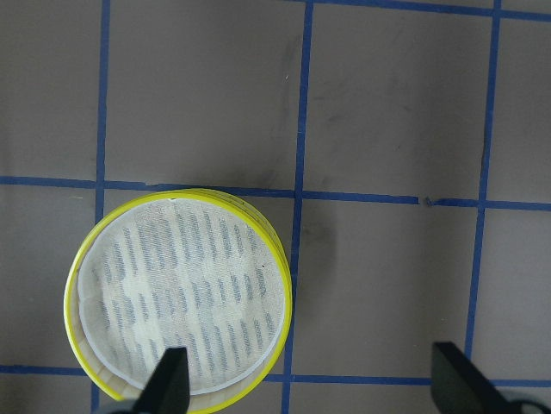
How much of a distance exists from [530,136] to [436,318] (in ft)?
0.87

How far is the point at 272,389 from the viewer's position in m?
0.52

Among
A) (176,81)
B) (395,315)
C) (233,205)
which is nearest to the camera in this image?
(233,205)

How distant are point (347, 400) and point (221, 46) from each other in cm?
48.1

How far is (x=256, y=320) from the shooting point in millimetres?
421

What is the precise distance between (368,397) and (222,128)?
39.9cm

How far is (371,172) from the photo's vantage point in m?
0.50

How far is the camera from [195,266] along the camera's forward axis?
1.363 feet

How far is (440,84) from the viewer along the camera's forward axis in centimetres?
50.0

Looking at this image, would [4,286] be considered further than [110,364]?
Yes

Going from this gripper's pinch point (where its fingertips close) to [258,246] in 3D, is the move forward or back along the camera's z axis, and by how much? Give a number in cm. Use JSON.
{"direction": "forward", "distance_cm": 25.4}

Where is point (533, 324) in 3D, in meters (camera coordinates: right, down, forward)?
(0.337, 0.160, 0.528)

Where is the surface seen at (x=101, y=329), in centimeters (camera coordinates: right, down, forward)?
(-18.5, 12.8, 40.9)

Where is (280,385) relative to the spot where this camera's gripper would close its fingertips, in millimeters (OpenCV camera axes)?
(-11, 176, 360)

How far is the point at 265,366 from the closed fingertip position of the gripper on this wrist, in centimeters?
25.5

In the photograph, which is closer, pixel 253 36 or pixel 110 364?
pixel 110 364

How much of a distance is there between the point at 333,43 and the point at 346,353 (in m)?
0.39

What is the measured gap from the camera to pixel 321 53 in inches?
19.27

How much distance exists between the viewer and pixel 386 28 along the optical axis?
0.49 m

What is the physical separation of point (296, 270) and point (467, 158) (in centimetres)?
26.1

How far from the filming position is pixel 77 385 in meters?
0.51

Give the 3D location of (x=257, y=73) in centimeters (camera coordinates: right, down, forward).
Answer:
(-2.8, -16.0, 48.8)

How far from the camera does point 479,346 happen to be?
52.8cm

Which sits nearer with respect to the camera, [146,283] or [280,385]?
[146,283]

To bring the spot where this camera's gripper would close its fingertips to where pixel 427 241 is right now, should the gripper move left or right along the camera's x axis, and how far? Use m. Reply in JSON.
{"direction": "right", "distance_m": 0.179}

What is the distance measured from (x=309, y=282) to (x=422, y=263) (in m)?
0.15

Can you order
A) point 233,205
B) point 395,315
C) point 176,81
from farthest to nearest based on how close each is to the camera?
point 395,315 > point 176,81 > point 233,205
